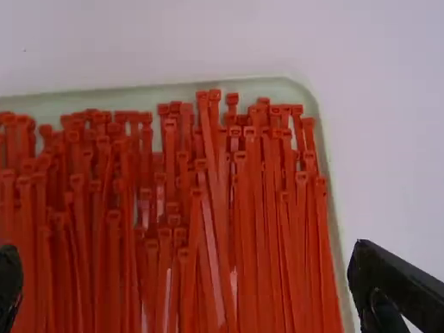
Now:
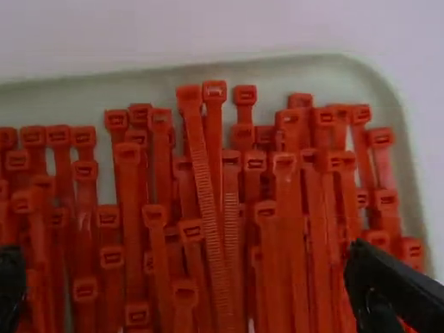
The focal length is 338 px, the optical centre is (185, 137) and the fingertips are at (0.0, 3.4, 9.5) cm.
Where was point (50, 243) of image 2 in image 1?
[129, 169]
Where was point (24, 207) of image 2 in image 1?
[119, 148]
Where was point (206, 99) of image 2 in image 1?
[210, 99]
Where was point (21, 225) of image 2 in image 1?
[115, 159]
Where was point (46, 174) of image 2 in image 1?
[126, 135]
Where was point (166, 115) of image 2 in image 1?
[190, 106]
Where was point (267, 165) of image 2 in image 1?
[241, 133]
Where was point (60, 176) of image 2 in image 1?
[133, 137]
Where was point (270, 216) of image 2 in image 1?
[242, 159]
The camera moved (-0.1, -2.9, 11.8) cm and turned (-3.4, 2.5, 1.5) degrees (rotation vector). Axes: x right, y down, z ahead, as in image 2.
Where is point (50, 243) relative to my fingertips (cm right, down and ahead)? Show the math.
Same point in image 1: (129, 169)
Lens distortion: small
Without the rotation = (129, 169) rotated by (3.4, -2.5, -1.5) degrees = (115, 151)
Shift in y = 151 - 243 = -92 px
Pixels from centre = 151 - 137 = 14 px
Depth = (focal length * move down - pixels from centre * move ahead) / shift = (338 * (-2.9) - 14 * 11.8) / (-92) = (-980.2 - 165.2) / (-92) = -1145.4 / (-92) = 12.5 cm
Right of the camera = (x - centre x) * depth / focal length = (50 - 185) * 12.5 / 338 = -5.0 cm
Down from the camera = (y - centre y) * depth / focal length = (243 - 137) * 12.5 / 338 = 3.9 cm
Offset = (right, down, depth) - fingertips = (-5.0, 3.9, 12.5) - (0.0, 3.4, 9.5) = (-5.0, 0.5, 3.0) cm
Is that point where the fingertips would close? no
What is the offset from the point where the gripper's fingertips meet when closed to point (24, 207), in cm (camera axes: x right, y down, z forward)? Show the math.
Same point in image 1: (119, 148)
Lens distortion: small
Without the rotation = (119, 148) rotated by (3.4, -2.5, -1.5) degrees = (104, 130)
Shift in x = 104 - 24 = 80 px
Pixels from centre = 104 - 185 = -81 px
Depth = (focal length * move right - pixels from centre * move ahead) / shift = (338 * (-0.1) - (-81) * 11.8) / 80 = (-33.8 - (-955.8)) / 80 = 922 / 80 = 11.5 cm
Right of the camera = (x - centre x) * depth / focal length = (24 - 185) * 11.5 / 338 = -5.5 cm
Down from the camera = (y - centre y) * depth / focal length = (207 - 137) * 11.5 / 338 = 2.4 cm
Offset = (right, down, depth) - fingertips = (-5.5, 2.4, 11.5) - (0.0, 3.4, 9.5) = (-5.5, -1.0, 2.0) cm
Is that point where the fingertips would close? no
